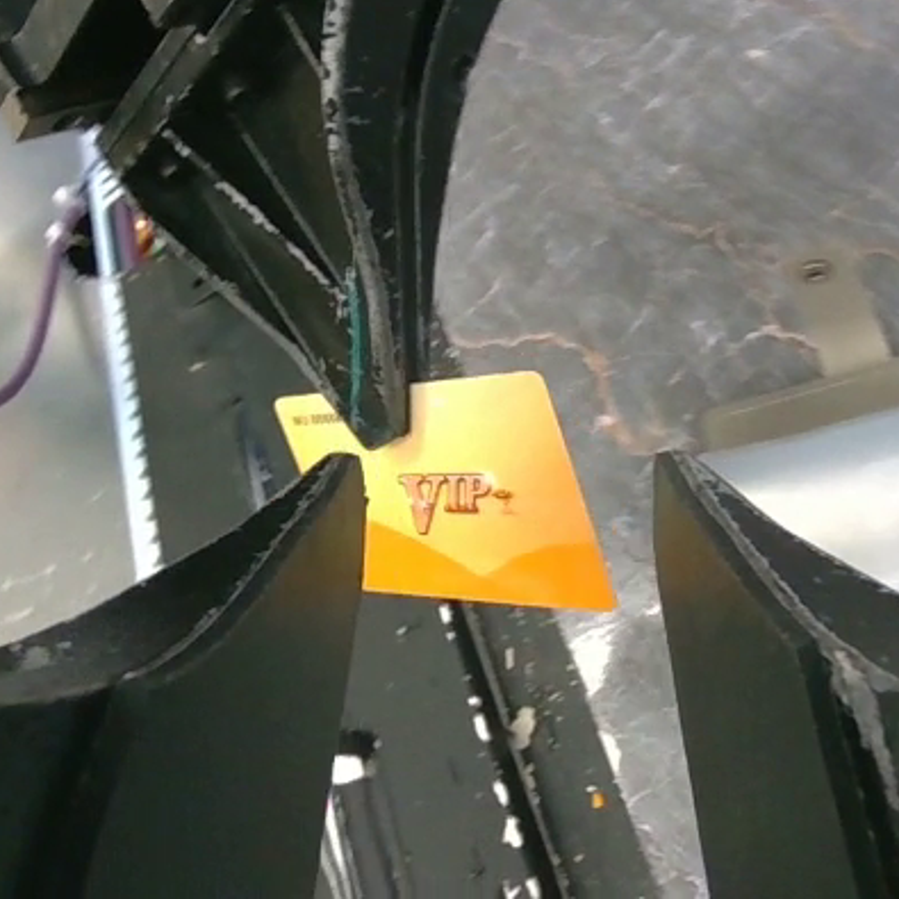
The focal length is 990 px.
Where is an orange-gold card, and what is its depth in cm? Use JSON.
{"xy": [476, 510], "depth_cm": 20.9}
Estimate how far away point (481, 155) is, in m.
0.430
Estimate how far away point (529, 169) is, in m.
0.415
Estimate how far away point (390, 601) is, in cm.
35.6
